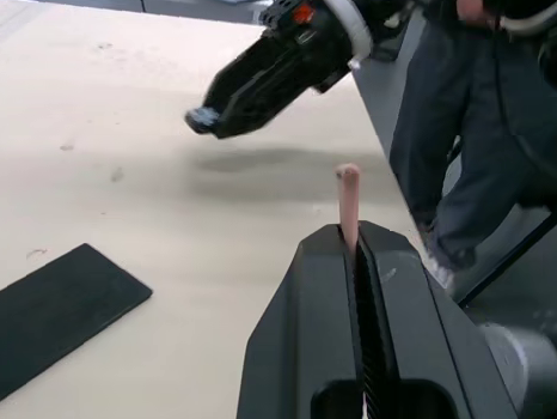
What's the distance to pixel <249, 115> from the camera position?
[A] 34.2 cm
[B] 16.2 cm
A
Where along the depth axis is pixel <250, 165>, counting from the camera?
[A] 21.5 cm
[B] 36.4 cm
B
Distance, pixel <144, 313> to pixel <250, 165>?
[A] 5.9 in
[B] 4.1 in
A
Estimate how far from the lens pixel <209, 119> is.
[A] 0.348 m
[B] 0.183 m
A
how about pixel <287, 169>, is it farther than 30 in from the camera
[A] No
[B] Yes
A
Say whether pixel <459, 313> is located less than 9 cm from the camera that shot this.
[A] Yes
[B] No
A
